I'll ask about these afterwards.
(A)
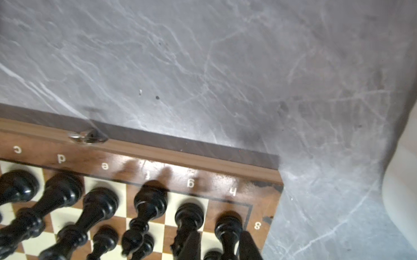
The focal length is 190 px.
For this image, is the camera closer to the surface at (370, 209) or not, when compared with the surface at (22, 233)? no
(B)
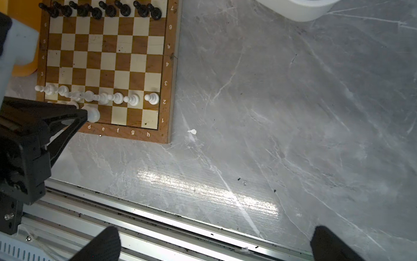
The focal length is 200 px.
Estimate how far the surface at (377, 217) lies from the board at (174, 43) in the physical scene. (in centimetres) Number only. 34.6
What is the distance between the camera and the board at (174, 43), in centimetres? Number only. 28.3
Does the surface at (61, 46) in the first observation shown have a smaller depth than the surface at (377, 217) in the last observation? yes
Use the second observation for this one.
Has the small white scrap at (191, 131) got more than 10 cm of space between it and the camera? yes
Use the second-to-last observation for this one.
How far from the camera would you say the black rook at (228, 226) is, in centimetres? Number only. 11.3
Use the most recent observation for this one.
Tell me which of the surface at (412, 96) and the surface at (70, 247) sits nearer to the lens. surface at (412, 96)
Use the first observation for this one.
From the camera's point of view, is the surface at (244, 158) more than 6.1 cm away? yes
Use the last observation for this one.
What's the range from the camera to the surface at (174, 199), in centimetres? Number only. 31.1
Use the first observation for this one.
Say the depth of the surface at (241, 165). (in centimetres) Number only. 12.0
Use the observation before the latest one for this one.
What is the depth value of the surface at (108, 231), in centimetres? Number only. 13.0
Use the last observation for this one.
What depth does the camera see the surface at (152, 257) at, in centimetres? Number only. 33.0
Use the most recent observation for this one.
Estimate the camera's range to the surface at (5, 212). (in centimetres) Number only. 37.8
